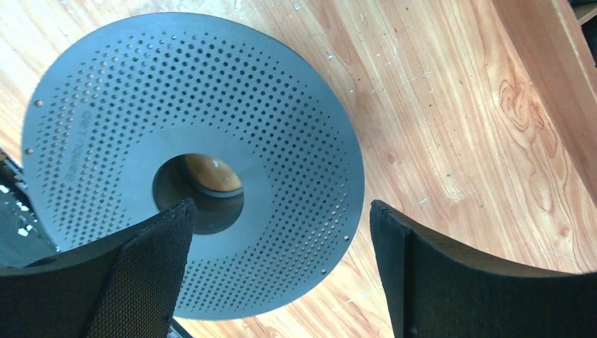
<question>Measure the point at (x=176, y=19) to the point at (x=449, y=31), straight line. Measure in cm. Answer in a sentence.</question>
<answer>The point at (x=176, y=19) and the point at (x=449, y=31) sit about 17.9cm from each other.</answer>
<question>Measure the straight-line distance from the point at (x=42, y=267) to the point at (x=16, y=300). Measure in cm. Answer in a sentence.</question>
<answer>The distance of the point at (x=42, y=267) from the point at (x=16, y=300) is about 1.3cm.</answer>
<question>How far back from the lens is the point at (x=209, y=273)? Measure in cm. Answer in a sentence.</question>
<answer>In this image, the depth of the point at (x=209, y=273) is roughly 20.2cm.</answer>
